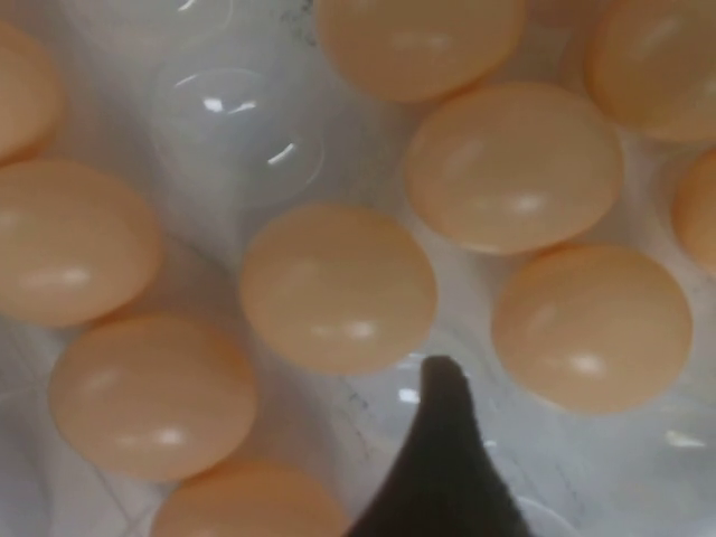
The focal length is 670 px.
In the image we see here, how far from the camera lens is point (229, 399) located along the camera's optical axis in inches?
7.20

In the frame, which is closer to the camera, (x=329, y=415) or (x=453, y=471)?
(x=453, y=471)

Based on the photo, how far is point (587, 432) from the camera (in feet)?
0.68

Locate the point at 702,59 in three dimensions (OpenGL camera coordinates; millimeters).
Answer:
(87, 53, -167)

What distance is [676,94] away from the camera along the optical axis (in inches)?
6.72

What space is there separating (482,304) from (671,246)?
5.6 centimetres

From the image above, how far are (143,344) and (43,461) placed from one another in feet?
0.17

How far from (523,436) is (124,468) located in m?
0.12

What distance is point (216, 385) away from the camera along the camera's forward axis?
18.1 cm

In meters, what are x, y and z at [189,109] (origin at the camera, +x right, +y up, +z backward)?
(-0.048, 0.051, -0.207)

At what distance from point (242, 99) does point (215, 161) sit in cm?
2.1

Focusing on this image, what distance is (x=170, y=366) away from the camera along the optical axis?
0.587 ft

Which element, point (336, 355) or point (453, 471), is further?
point (336, 355)

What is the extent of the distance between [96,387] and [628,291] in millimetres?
138

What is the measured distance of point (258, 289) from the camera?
0.18 m

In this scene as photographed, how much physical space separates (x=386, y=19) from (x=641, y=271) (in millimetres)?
93

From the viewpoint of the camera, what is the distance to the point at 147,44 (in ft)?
0.68

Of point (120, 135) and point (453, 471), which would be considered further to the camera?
point (120, 135)

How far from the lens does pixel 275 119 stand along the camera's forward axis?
0.684 ft

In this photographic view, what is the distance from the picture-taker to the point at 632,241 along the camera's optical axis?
197mm

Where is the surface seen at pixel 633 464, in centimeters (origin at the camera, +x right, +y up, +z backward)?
(8.6, -5.7, -20.6)
